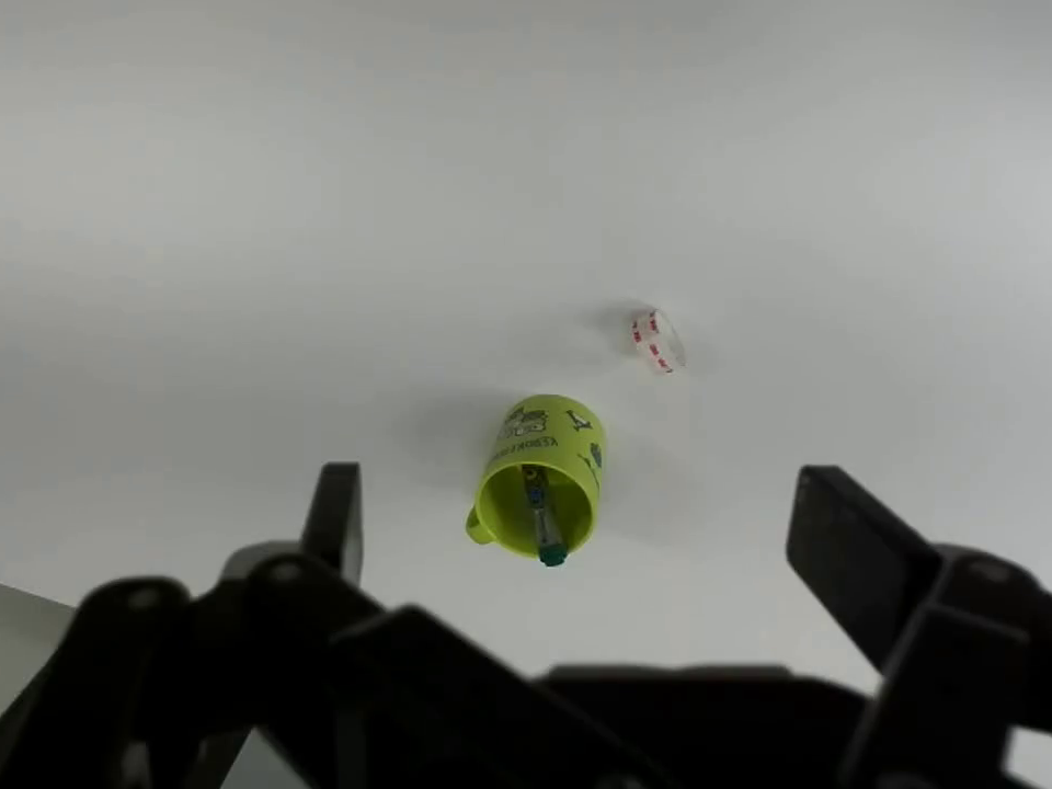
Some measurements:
[request] From the image, estimate how long the cup really is.
[reply] 12.4 cm
[request] Which object has the greater depth, the cup or the white table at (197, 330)?
[reply] The white table
[request] The cup: how wide?
[reply] 7.9 cm
